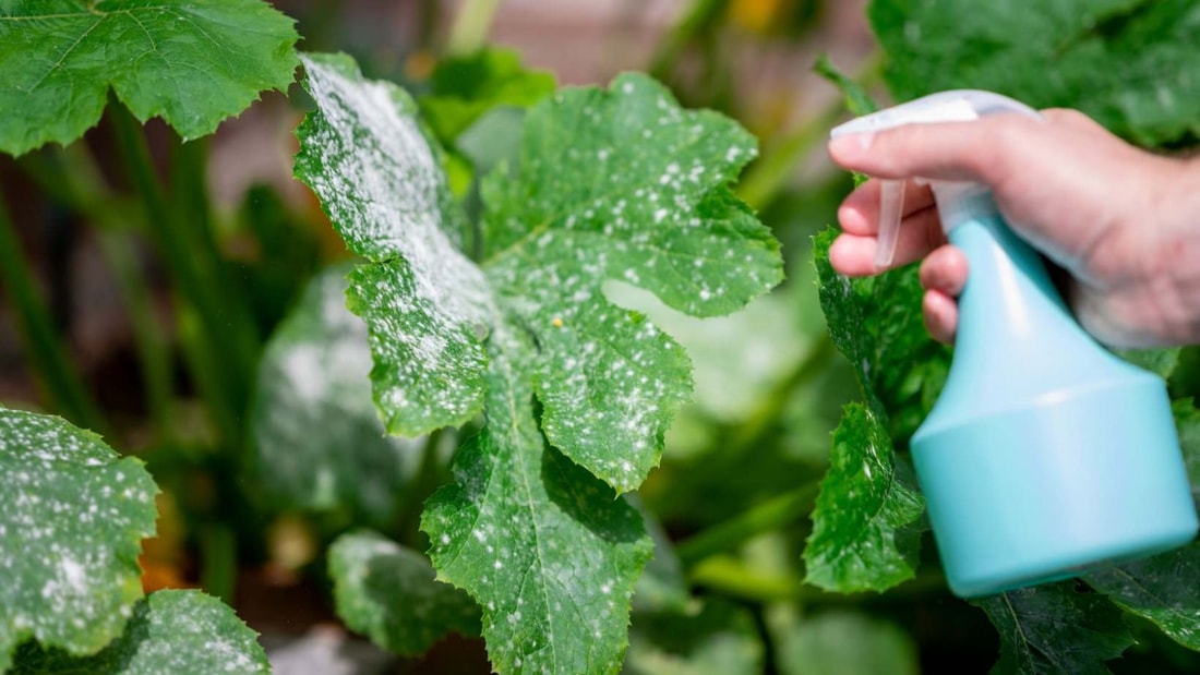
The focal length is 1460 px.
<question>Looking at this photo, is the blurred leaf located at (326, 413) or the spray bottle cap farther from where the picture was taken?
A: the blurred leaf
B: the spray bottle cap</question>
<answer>A</answer>
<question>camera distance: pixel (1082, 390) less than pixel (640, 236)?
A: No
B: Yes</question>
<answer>B</answer>
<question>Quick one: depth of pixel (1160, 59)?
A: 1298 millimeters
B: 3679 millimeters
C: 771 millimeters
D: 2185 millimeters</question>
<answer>C</answer>
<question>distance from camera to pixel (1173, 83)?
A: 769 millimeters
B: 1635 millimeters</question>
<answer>A</answer>
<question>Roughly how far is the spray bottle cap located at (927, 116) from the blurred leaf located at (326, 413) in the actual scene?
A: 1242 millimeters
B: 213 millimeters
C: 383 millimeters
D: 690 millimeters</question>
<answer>C</answer>
